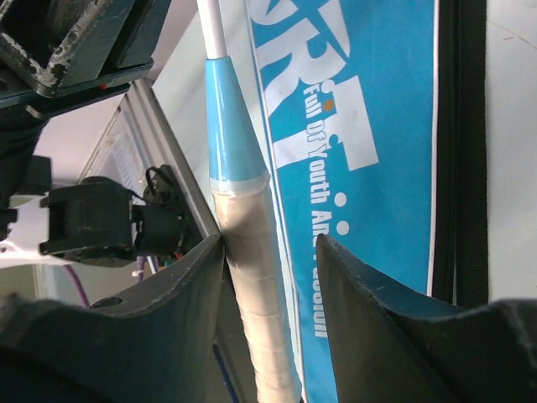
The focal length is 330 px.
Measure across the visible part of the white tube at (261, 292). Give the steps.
Actual span ≈ 2.2 cm
Edge pixels: (235, 296), (283, 289)
Span in the image = sqrt((283 - 235)^2 + (296 - 289)^2) = 49 px
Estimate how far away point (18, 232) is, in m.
0.307
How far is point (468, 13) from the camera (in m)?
0.239
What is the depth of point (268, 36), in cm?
35.8
